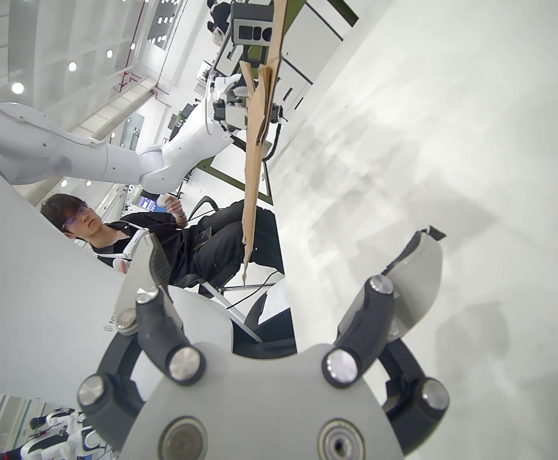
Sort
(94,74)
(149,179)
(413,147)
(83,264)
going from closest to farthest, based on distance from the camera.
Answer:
(413,147), (83,264), (149,179), (94,74)

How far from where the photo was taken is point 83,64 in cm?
432.0

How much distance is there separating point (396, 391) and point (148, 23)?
309.16 inches

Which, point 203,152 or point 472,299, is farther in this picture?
point 203,152

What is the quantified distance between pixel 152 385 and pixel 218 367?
352 mm

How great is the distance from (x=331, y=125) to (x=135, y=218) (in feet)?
3.455

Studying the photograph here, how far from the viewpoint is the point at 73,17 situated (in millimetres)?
3494

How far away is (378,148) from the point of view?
290 mm

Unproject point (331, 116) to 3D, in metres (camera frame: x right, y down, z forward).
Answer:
(0.128, -0.220, 0.427)

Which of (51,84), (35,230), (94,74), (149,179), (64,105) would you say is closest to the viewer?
(35,230)

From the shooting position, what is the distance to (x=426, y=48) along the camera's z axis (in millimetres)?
263

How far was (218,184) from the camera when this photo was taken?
10.731 feet

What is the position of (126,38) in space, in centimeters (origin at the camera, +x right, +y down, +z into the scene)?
(-370.9, -479.8, 510.3)

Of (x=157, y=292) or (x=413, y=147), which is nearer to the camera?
(x=157, y=292)

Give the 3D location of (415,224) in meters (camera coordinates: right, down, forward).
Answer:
(0.154, 0.002, 0.213)

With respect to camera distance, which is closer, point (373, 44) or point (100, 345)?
point (100, 345)

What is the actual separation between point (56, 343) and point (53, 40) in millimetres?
5939

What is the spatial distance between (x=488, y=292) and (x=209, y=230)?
0.953 meters

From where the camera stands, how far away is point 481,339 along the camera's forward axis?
0.460ft

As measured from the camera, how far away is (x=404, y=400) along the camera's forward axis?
0.209 ft

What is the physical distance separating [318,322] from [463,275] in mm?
180

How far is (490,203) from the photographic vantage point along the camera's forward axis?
0.161 meters

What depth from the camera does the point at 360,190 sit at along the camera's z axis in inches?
11.60
